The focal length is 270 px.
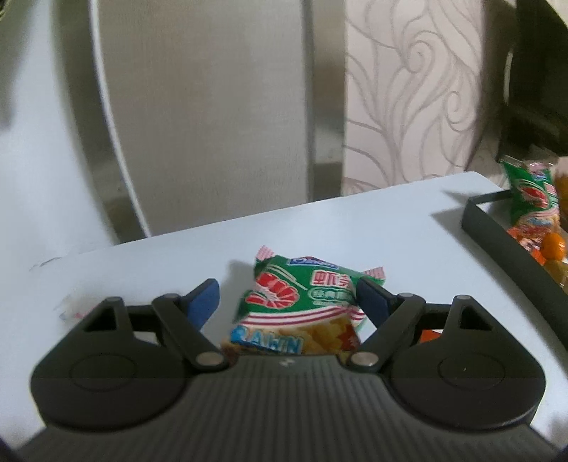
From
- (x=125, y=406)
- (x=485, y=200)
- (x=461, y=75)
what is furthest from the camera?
(x=461, y=75)

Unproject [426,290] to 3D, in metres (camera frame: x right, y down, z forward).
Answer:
(0.130, 0.067, 0.219)

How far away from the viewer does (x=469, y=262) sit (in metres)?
0.241

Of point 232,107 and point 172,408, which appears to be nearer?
point 172,408

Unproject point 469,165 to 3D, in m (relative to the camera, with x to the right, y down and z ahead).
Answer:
(0.484, -0.146, 0.577)

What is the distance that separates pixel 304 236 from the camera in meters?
0.295

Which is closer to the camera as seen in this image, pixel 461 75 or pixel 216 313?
pixel 216 313

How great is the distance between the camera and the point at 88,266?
25.9 centimetres

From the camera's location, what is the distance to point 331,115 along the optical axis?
357 millimetres

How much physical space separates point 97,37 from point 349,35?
1.234ft

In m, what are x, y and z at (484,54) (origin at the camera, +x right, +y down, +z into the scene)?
(0.468, -0.395, 0.401)

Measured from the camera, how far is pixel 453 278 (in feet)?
0.742

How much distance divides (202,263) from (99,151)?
0.224 m

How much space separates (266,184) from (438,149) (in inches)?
16.22

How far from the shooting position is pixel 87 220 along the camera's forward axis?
0.384 meters

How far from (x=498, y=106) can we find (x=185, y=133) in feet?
2.454

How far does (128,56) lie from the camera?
24.1cm

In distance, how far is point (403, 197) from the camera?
0.355 m

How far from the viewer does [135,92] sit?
27.2 centimetres

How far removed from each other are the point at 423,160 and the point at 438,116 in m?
0.106

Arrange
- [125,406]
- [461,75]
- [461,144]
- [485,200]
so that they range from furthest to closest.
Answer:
1. [461,144]
2. [461,75]
3. [485,200]
4. [125,406]

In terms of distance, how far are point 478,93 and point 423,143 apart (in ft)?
0.728

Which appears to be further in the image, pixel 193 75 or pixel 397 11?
pixel 397 11
